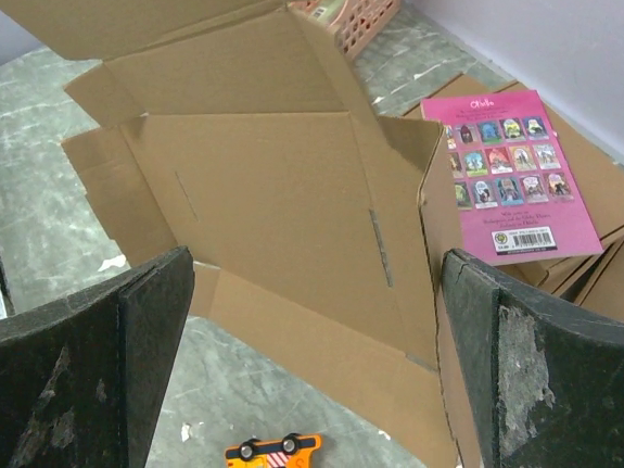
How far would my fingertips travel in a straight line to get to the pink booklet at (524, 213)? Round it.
30 cm
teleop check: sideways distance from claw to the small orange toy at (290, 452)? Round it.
4 cm to the left
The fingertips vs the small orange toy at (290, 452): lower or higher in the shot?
higher
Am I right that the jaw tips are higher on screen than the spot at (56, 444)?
yes
